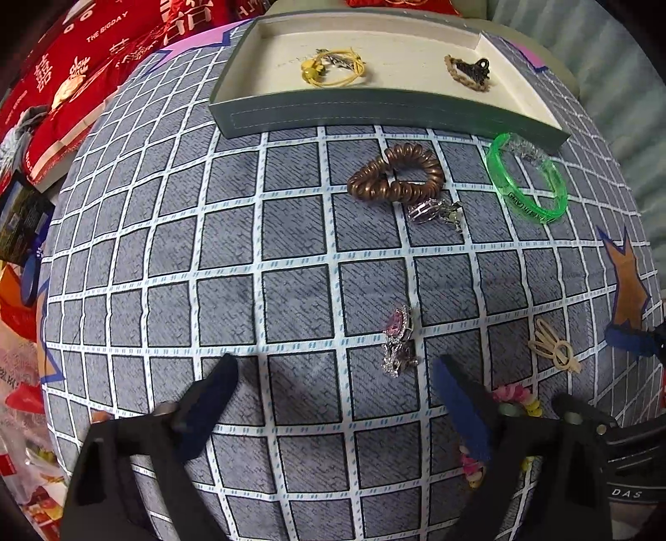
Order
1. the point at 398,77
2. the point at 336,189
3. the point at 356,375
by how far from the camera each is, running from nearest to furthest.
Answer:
the point at 356,375 → the point at 336,189 → the point at 398,77

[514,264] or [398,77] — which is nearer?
[514,264]

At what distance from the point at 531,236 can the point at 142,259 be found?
261mm

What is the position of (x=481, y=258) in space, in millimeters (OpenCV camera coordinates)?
(85, -15, 132)

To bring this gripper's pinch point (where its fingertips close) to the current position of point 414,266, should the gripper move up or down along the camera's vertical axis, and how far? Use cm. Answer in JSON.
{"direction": "up", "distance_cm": 4.4}

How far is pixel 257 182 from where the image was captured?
5.63 inches

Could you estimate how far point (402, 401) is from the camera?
0.116m

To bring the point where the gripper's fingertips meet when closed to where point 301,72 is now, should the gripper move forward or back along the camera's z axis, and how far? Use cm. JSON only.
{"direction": "forward", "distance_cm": 2.5}

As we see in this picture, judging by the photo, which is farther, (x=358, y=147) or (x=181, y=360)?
(x=358, y=147)

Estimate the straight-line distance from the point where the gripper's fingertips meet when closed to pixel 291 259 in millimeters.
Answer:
53

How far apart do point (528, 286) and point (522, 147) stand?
0.117 metres

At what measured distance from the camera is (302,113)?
0.459ft

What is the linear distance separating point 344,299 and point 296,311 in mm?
25

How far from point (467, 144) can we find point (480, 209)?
58mm

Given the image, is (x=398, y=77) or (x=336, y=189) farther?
(x=398, y=77)

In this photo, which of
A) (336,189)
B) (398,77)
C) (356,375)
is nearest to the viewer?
(356,375)

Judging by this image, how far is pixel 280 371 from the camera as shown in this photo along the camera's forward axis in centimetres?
12.0

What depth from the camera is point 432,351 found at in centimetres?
12.2

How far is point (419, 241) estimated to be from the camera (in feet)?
0.442

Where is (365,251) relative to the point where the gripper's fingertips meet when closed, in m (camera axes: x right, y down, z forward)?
(0.015, -0.052, 0.002)

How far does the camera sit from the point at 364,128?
154 mm

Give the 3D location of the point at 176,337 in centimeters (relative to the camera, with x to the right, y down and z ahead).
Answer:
(-9.0, 3.0, 12.3)

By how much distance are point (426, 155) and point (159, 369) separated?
7.92 inches

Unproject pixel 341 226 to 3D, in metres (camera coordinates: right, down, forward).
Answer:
(0.003, -0.031, 0.136)

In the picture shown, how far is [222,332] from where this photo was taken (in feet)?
0.406

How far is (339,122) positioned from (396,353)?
0.491 ft

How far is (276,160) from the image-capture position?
5.76 inches
